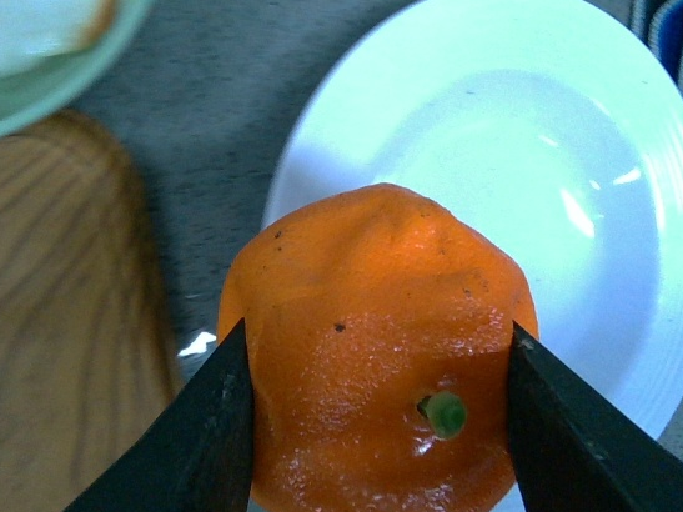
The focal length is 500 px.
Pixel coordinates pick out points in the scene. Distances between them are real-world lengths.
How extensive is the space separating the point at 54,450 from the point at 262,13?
0.561ft

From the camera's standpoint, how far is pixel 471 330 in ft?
0.286

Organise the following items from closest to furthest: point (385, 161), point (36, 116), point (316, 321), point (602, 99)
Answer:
point (316, 321)
point (36, 116)
point (385, 161)
point (602, 99)

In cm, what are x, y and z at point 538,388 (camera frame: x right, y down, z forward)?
(3.1, 2.1, 8.0)

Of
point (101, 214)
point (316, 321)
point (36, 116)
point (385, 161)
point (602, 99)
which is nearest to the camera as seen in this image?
point (316, 321)

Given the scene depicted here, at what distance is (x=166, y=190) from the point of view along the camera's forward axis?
177mm

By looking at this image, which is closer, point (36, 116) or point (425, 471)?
point (425, 471)

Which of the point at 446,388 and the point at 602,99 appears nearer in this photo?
the point at 446,388

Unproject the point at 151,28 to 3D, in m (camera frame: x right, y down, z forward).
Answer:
(-0.068, -0.081, 0.173)

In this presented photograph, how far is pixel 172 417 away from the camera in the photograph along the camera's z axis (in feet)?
0.237

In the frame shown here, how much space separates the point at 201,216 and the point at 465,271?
0.118m

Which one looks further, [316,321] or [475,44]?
[475,44]

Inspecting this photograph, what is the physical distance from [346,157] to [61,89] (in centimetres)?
9.0

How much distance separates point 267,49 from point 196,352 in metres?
0.117

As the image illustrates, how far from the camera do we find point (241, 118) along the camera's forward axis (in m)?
0.186

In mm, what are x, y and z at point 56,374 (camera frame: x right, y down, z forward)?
(-93, 38, 160)

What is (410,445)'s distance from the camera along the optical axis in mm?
86

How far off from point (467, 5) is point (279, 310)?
15.4cm

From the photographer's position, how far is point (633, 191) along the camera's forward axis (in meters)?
0.232

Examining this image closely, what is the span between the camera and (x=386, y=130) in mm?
182

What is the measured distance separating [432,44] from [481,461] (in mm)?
148

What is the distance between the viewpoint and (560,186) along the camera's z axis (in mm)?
231

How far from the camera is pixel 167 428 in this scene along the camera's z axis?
2.76 inches
